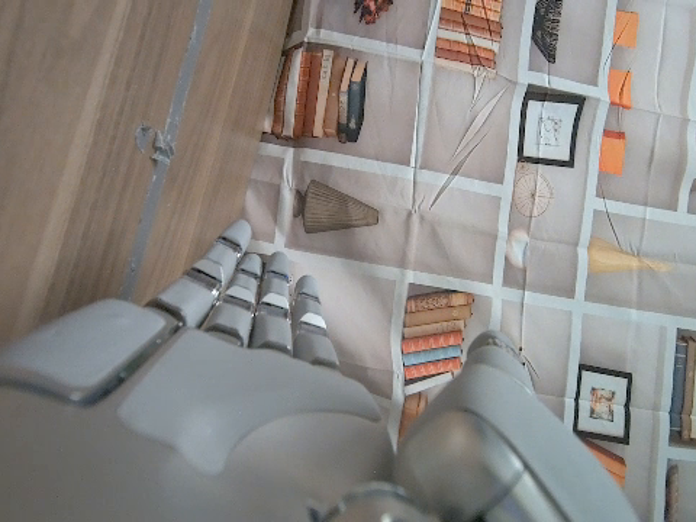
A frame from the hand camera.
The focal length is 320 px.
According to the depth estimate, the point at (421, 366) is 52.1 cm from the camera.
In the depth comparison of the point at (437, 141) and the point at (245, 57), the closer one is the point at (245, 57).
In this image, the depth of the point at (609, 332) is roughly 57.0 cm.
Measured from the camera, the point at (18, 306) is 13.2 cm away.
